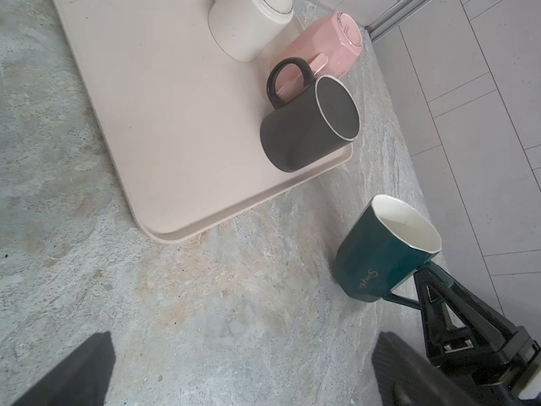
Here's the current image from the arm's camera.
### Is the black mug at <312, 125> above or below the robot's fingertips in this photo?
above

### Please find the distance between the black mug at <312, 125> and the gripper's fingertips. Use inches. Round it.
approx 10in

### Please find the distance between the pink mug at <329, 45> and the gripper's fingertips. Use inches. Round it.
approx 14in

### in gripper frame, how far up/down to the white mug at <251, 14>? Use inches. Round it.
up by 4in

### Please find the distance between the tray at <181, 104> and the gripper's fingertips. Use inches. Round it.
approx 11in

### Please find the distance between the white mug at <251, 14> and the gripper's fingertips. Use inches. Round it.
approx 13in

